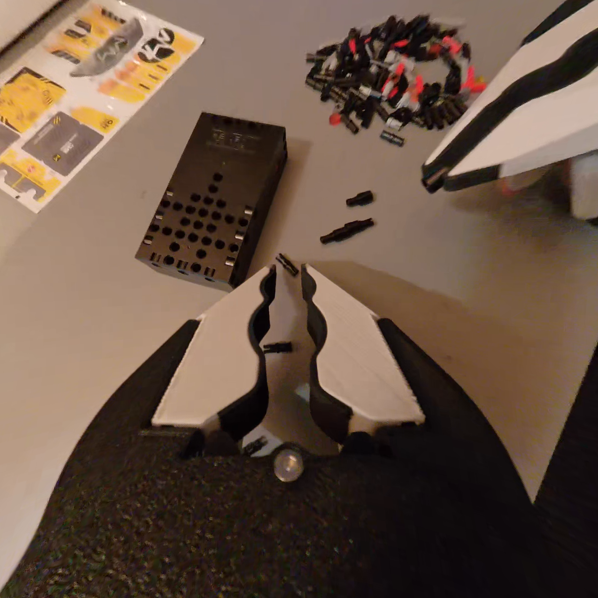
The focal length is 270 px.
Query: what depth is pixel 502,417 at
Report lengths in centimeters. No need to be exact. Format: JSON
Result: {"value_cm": 14}
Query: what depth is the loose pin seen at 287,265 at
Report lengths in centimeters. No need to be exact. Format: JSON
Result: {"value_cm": 16}
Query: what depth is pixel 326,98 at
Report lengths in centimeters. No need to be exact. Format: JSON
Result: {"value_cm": 20}
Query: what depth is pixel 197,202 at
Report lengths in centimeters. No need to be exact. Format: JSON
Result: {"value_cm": 15}
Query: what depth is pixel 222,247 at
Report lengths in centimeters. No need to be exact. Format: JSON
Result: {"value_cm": 15}
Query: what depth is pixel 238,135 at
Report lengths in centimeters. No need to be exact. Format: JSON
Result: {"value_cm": 16}
